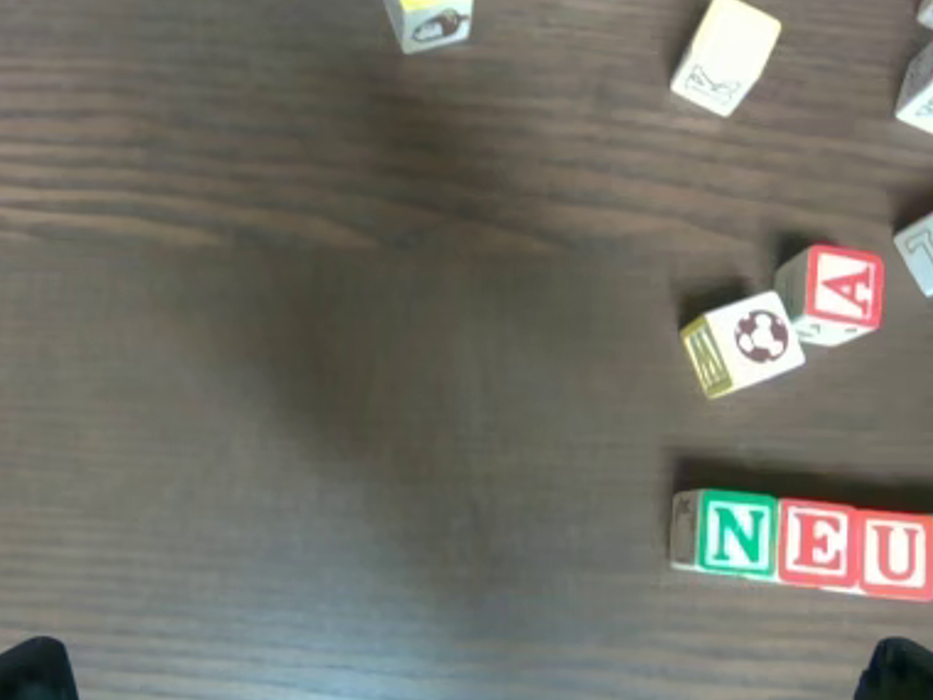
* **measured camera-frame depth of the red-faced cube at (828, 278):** 30.6 centimetres.
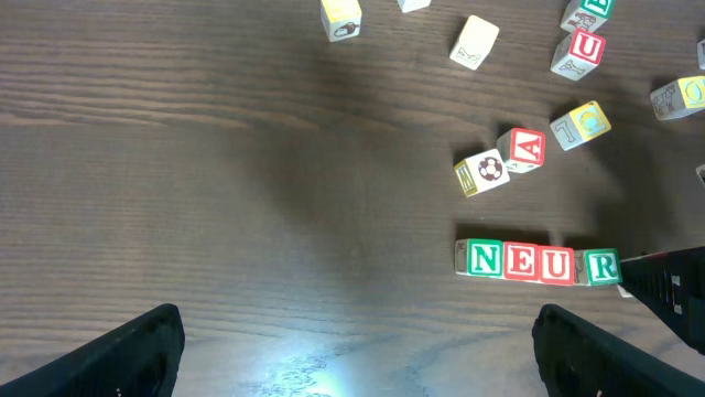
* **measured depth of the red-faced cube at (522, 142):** 30.6 centimetres.
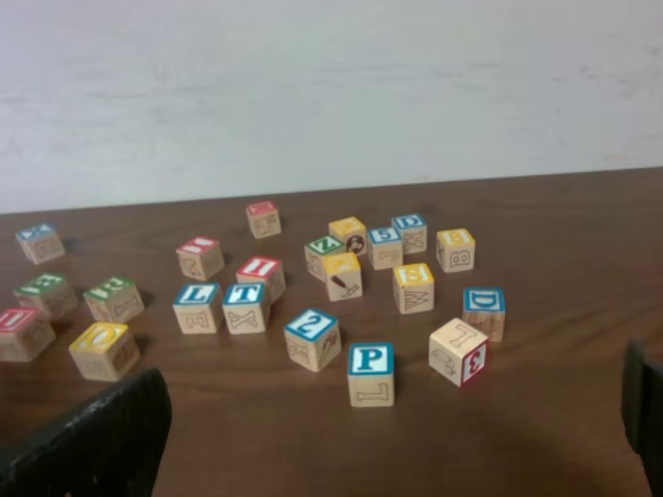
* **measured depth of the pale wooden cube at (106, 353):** 31.3 centimetres.
